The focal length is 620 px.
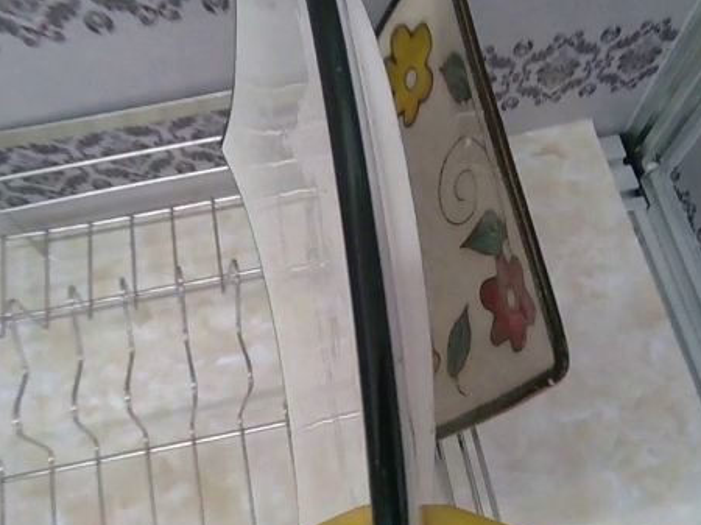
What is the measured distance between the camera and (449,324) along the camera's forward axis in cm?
27.6

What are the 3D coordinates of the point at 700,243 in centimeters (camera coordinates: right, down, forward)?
(28.2, -1.6, 47.5)

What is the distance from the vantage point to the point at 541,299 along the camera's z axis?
0.690 ft

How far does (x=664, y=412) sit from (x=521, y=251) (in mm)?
252

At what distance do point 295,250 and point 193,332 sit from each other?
0.21 metres

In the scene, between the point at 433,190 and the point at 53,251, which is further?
the point at 53,251

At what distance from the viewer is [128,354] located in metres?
0.44

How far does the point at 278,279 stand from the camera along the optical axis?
0.28m

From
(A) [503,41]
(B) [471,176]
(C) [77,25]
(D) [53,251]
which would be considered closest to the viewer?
(B) [471,176]

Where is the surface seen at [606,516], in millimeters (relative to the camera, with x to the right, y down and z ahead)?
(165, 164, 372)

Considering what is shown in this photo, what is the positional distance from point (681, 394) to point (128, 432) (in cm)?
37.9

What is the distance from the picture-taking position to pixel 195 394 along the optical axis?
1.393ft

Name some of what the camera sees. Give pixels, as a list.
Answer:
- square plate (343, 236)

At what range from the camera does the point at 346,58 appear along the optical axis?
73mm

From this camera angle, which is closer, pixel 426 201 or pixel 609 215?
pixel 426 201

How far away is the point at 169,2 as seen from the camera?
32.5 centimetres

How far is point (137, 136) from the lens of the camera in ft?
1.35

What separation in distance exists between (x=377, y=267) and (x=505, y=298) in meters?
0.18
